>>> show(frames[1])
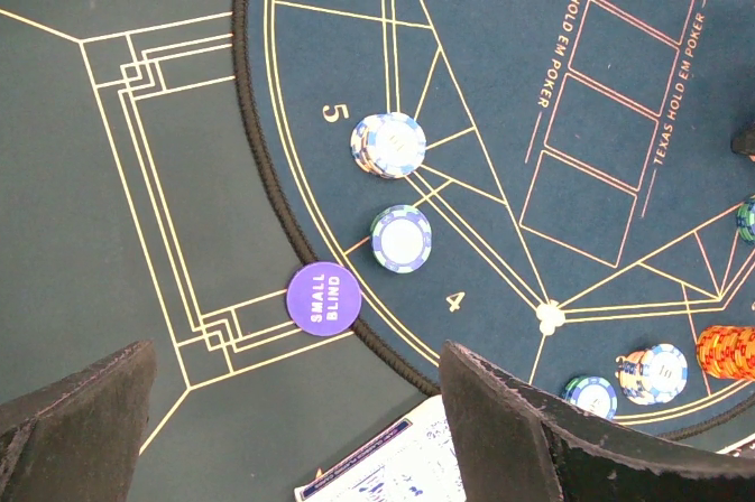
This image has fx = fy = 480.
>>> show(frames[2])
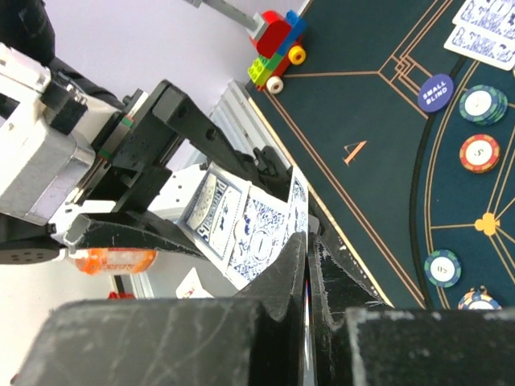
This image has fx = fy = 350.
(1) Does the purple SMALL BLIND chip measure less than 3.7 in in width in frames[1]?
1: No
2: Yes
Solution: 2: Yes
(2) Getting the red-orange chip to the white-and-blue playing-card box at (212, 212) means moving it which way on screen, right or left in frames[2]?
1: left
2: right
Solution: 1: left
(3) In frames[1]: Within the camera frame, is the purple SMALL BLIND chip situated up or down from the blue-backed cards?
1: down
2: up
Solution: 2: up
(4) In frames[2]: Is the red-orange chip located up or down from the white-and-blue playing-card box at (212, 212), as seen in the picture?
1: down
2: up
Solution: 2: up
